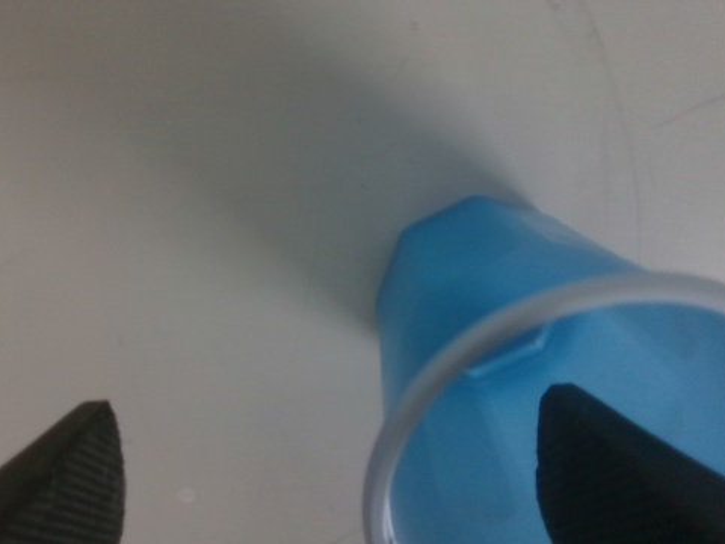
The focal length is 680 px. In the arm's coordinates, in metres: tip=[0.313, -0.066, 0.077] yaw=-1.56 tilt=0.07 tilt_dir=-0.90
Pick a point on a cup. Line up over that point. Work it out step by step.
Cup: pixel (555, 327)
Where the gripper would land: (318, 312)
Gap right in the image ≈ 0.061 m
Gap up in the image ≈ -0.008 m
Image right, in the arm's axes = (cos(yaw), sin(yaw)) = (cos(-1.56), sin(-1.56)) = (0.011, -1.000)
Image up, in the arm's axes = (-sin(yaw), cos(yaw)) = (1.000, 0.011)
Move = gap right × image right + gap up × image up = 0.061 × (0.011, -1.000) + (-0.008) × (1.000, 0.011) = (-0.007, -0.061) m
Target = tip + move = (0.313, -0.066) + (-0.007, -0.061) = (0.306, -0.127) m
Length of the move = √((-0.007)² + (-0.061)²) = 0.061 m
Already lined up (within 0.02 m)? 0.061 ≥ 0.02, so no
